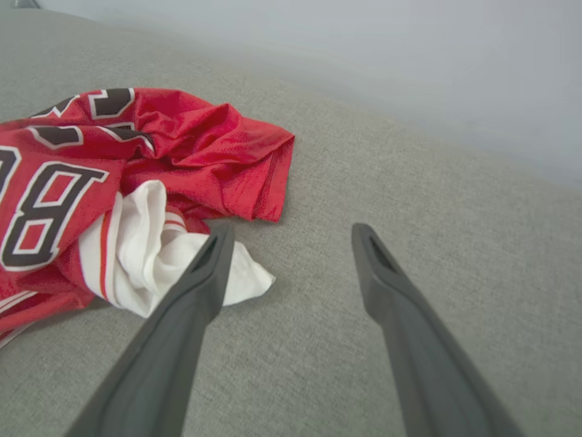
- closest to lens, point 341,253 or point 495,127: point 341,253
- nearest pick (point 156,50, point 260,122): point 260,122
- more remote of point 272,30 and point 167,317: point 272,30
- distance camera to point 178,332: 2.7in
